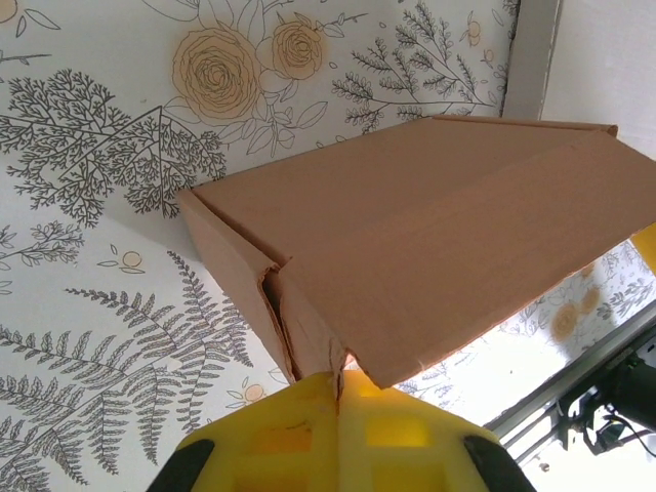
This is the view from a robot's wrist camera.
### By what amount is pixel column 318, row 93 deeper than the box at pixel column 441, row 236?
9.0 centimeters

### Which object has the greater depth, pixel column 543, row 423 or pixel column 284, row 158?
pixel column 543, row 423

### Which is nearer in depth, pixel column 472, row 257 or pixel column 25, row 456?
pixel column 472, row 257

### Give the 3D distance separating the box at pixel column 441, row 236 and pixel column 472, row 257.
1.0 centimeters

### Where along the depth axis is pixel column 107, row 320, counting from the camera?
17.8 centimeters

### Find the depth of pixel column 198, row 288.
19.5 centimeters

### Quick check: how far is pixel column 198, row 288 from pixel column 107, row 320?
4.2 centimeters

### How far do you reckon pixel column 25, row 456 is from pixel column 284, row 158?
17.8 centimeters

